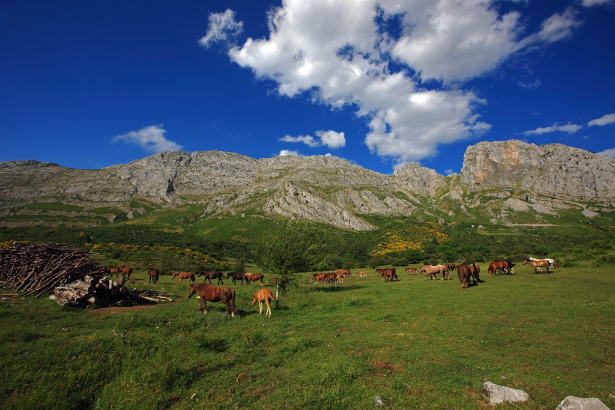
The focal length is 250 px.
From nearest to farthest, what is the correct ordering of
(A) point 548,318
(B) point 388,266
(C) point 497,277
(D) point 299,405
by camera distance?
(D) point 299,405, (A) point 548,318, (C) point 497,277, (B) point 388,266

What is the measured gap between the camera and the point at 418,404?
21.6 feet

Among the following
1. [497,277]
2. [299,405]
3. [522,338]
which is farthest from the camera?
[497,277]

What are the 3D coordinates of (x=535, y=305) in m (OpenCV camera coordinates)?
(13.96, 6.18, 15.18)

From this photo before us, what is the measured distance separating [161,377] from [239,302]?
13.6 m

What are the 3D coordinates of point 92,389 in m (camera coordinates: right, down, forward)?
(-6.42, 5.51, 7.41)

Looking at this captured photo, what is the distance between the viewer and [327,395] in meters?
7.00

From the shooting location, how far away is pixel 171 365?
27.7 feet

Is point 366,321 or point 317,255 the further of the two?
point 317,255

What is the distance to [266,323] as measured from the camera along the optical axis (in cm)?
1461

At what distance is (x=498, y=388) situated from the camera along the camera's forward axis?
258 inches

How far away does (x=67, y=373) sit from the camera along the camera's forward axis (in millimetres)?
7773

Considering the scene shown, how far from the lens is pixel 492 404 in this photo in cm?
629

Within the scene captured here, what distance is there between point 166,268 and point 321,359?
51.5 m

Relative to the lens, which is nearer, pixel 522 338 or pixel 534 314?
pixel 522 338

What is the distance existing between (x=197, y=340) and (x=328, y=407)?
22.6 feet

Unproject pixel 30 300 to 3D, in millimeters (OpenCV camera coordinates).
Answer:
(-18291, 6315, 16391)

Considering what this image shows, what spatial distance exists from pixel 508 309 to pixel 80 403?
65.6 ft

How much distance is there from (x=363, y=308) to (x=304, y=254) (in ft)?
35.4

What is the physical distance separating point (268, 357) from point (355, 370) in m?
3.60

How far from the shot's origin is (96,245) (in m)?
64.0

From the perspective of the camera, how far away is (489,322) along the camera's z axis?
12867 mm
